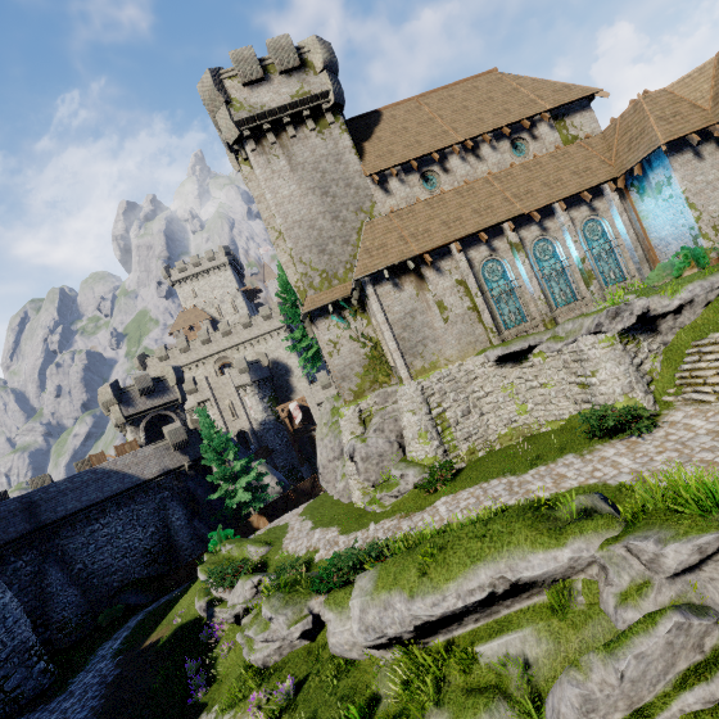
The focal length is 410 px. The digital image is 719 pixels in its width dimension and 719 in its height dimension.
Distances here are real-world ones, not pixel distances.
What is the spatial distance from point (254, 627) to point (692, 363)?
18.6 meters

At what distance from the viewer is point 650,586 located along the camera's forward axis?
7.05 metres

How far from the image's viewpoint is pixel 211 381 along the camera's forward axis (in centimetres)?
5411

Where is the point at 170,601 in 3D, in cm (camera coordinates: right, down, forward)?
(-1232, 1581, 2725)

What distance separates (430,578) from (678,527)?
528 cm

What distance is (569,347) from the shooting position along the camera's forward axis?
16823 millimetres

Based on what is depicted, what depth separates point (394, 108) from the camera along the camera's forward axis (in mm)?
27270

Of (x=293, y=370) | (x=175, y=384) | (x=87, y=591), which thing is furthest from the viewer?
(x=293, y=370)

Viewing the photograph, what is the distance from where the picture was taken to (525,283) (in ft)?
68.6

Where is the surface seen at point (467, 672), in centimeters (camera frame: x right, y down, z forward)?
(237, 680, 880)

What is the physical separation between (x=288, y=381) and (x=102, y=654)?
37.4m

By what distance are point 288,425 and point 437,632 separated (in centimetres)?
4672

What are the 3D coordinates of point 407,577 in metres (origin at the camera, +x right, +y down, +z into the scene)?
(1.21, 5.42, 10.16)

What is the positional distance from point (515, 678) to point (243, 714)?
942cm

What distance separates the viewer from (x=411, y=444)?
755 inches

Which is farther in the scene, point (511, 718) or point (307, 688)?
point (307, 688)

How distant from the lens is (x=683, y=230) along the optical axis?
1920 cm

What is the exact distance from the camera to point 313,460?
186ft

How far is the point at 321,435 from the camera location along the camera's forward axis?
31.6m

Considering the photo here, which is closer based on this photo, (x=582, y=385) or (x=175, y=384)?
(x=582, y=385)

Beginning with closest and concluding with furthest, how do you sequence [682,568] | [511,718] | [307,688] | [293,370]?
[682,568] → [511,718] → [307,688] → [293,370]

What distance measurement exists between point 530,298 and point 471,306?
318cm
